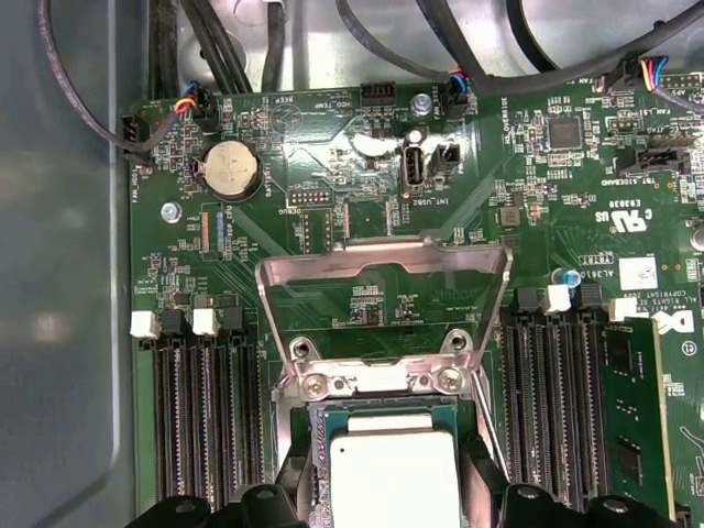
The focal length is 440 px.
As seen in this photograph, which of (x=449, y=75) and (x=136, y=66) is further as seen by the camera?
(x=136, y=66)

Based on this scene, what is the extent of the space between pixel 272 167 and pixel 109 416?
104mm

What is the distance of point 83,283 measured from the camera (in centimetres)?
13.8

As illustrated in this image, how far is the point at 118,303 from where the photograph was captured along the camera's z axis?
154 mm

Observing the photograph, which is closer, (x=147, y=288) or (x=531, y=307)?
(x=531, y=307)

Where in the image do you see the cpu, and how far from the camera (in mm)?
(395, 479), 144 mm

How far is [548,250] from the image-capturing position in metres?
0.16

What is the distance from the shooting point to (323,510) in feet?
0.49

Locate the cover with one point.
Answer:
(385, 256)

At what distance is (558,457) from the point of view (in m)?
0.15

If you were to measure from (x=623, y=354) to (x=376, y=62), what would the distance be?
14.1 centimetres

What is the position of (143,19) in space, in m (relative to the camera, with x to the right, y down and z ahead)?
(-0.086, -0.105, 0.179)

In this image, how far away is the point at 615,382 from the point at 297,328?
0.355 ft

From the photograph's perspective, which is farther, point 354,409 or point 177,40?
point 177,40

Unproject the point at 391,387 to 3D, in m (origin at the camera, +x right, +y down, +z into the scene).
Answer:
(0.014, 0.040, 0.150)

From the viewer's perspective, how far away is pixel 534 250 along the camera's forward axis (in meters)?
0.16

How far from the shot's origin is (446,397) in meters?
0.15

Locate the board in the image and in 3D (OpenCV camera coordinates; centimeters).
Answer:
(276, 235), at (-2.7, -1.3, 16.0)

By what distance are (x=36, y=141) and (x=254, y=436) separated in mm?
114

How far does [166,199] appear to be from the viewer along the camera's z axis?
0.530 ft
